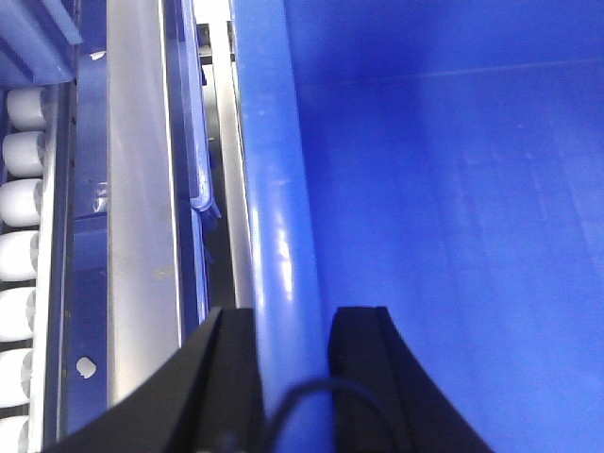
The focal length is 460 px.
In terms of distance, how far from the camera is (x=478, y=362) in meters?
0.258

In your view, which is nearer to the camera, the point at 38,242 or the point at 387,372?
the point at 387,372

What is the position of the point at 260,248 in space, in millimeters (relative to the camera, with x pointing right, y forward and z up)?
(-7, 104, -10)

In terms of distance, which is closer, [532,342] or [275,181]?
[275,181]

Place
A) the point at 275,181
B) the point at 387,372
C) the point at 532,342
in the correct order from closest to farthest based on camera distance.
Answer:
the point at 387,372 → the point at 275,181 → the point at 532,342

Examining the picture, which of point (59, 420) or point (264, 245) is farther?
point (59, 420)

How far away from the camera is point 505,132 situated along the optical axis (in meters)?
0.298

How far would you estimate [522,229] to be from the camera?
0.279m

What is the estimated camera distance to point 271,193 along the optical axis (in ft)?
0.360

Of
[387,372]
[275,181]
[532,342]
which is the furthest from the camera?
[532,342]

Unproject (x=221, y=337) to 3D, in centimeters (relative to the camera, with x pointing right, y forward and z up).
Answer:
(-1.5, 9.9, -2.8)

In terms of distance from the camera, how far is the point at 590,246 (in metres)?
0.279

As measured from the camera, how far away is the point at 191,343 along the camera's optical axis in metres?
0.094

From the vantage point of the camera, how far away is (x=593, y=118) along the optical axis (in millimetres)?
301

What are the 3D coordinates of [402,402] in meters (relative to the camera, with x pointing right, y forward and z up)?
(0.019, 0.078, -0.033)

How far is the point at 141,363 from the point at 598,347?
24.1 centimetres

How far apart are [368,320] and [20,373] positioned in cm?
24.0

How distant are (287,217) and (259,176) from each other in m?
0.013

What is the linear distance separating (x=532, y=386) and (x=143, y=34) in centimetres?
31.8

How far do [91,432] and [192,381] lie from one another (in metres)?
0.018

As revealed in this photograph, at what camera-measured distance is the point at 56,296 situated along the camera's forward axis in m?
0.292

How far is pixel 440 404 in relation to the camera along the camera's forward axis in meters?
0.077

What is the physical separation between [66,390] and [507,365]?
0.256 meters
